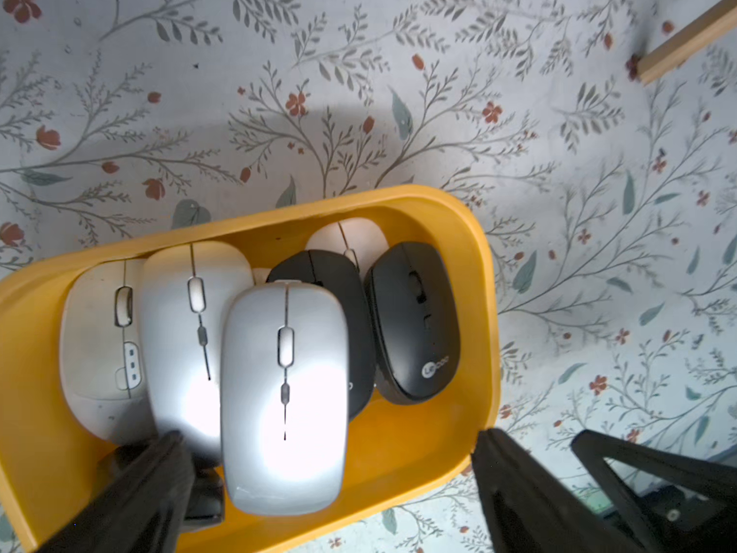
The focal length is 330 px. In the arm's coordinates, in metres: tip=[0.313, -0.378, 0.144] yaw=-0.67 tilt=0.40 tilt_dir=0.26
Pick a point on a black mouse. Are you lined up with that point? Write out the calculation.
Black mouse: at (413, 308)
Where the gripper would land: (303, 377)
Offset right in the picture ≈ 0.066 m
Offset up in the picture ≈ 0.014 m
Picture right, in the arm's axes = (cos(yaw), sin(yaw)) = (cos(-0.67), sin(-0.67)) = (0.784, -0.621)
Picture up, in the arm's axes = (-sin(yaw), cos(yaw)) = (0.621, 0.784)
Move = offset right * picture right + offset up * picture up = 0.066 * (0.784, -0.621) + 0.014 * (0.621, 0.784) = (0.060, -0.030) m
Goal = tip + move = (0.313, -0.378) + (0.060, -0.030) = (0.373, -0.408) m
Distance to move = sqrt(0.060^2 + (-0.030)^2) = 0.067 m
Lined up (within 0.02 m)? 0.067 >= 0.02, so no
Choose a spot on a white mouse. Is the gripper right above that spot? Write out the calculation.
White mouse: at (101, 357)
Where the gripper would land: (303, 377)
Offset right in the picture ≈ -0.091 m
Offset up in the picture ≈ -0.002 m
Picture right, in the arm's axes = (cos(yaw), sin(yaw)) = (cos(-0.67), sin(-0.67)) = (0.784, -0.621)
Picture up, in the arm's axes = (-sin(yaw), cos(yaw)) = (0.621, 0.784)
Move = offset right * picture right + offset up * picture up = -0.091 * (0.784, -0.621) + (-0.002) * (0.621, 0.784) = (-0.073, 0.055) m
Goal = tip + move = (0.313, -0.378) + (-0.073, 0.055) = (0.240, -0.323) m
Distance to move = sqrt((-0.073)^2 + 0.055^2) = 0.091 m
Lined up (within 0.02 m)? 0.091 >= 0.02, so no
